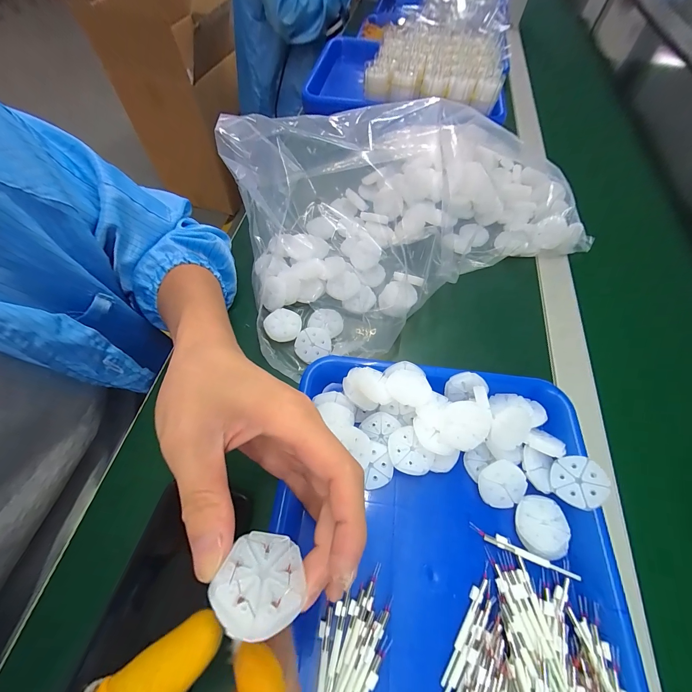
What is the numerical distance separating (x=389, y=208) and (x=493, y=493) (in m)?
0.38

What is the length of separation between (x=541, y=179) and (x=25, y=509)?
0.63 m

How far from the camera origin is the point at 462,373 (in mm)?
288

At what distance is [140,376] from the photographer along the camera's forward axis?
305 millimetres

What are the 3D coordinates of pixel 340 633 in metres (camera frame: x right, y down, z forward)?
(-0.004, 0.200, 0.217)

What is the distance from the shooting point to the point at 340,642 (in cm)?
21.4

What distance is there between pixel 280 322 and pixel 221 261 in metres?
0.09

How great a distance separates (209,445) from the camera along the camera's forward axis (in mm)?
157

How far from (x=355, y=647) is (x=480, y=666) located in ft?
0.27

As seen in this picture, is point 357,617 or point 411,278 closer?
point 357,617

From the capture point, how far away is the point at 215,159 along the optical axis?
1194 millimetres

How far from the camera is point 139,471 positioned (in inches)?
11.94

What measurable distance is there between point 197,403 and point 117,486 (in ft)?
0.70

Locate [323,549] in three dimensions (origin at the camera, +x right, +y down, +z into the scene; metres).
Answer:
(-0.010, 0.093, 0.143)

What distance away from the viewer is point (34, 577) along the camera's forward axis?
282 millimetres

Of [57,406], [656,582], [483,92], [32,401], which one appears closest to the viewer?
[32,401]

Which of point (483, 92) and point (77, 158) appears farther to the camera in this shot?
point (483, 92)

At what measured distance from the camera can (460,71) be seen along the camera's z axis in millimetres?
482

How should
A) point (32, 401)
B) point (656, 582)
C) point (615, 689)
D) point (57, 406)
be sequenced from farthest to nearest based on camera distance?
point (656, 582), point (57, 406), point (32, 401), point (615, 689)

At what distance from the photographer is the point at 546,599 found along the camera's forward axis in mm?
229

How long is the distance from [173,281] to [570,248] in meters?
0.47

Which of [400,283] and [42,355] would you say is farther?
[400,283]

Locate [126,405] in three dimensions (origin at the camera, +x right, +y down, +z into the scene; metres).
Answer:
(-0.252, 0.068, 0.358)
